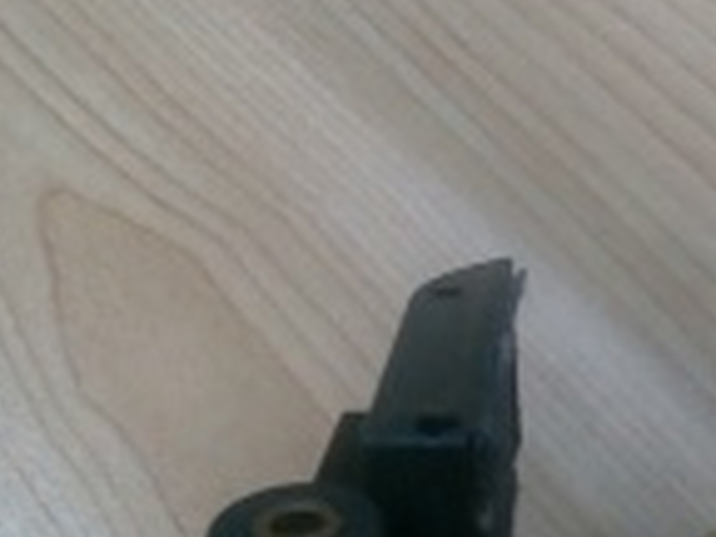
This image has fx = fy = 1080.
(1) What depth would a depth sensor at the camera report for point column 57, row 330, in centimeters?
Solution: About 15.2 cm.
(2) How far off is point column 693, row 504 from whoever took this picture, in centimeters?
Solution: About 13.1 cm.
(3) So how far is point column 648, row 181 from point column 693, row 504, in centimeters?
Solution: About 4.9 cm.
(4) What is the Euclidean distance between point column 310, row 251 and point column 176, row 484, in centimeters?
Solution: About 3.7 cm.
